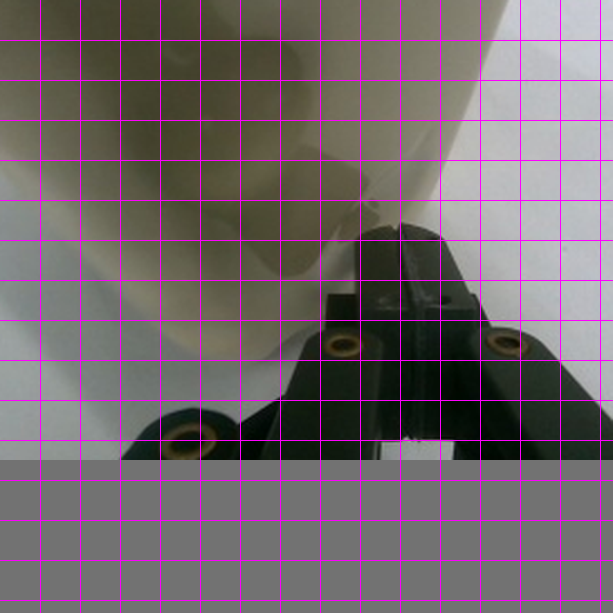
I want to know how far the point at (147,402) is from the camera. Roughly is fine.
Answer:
About 12 centimeters.
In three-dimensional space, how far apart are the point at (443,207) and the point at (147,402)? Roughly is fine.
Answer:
About 9 centimeters.
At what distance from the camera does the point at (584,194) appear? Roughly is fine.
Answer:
About 14 centimeters.
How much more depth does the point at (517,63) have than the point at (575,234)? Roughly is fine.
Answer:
About 3 centimeters.
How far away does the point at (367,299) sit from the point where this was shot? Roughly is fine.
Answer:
About 8 centimeters.
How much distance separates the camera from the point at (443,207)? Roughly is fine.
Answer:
About 14 centimeters.
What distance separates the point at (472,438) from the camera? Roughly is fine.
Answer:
About 7 centimeters.
